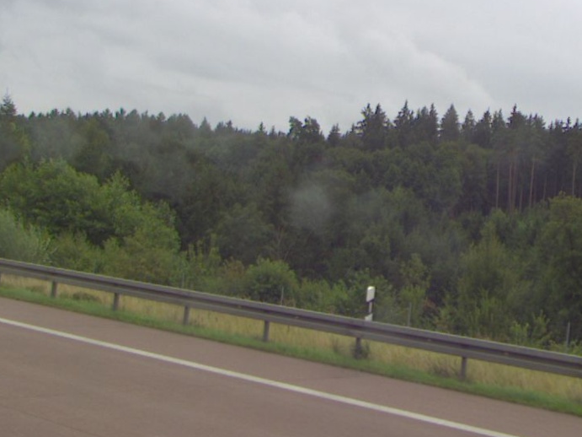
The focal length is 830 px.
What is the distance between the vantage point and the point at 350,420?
852 cm

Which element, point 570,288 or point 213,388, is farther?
point 570,288

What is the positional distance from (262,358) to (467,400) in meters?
3.42

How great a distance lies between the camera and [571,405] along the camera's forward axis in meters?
11.3

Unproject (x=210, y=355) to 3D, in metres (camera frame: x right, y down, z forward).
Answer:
(-1.19, 1.99, 12.59)

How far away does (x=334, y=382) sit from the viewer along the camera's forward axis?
1124 centimetres

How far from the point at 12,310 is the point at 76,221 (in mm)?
32920

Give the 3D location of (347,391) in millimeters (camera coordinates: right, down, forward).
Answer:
(735, 2137, 10533)

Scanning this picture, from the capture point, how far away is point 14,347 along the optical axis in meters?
11.1

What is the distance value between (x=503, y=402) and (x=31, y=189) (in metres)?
42.8

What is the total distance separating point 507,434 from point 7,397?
16.7 feet

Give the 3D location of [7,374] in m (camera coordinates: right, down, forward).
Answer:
(-2.95, 1.58, 9.00)

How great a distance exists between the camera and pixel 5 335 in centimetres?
1219

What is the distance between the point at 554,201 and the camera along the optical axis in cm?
7184

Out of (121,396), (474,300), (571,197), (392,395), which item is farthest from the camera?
(571,197)

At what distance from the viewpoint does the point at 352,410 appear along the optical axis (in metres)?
9.20

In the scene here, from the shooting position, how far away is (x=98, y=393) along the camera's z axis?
8.36 metres

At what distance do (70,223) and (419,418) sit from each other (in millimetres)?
41414

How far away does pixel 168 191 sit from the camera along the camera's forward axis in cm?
7069

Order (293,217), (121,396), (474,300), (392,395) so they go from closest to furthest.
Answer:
(121,396) → (392,395) → (474,300) → (293,217)

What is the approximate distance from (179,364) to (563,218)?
213 ft

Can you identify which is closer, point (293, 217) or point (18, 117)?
point (293, 217)

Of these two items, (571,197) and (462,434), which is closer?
(462,434)
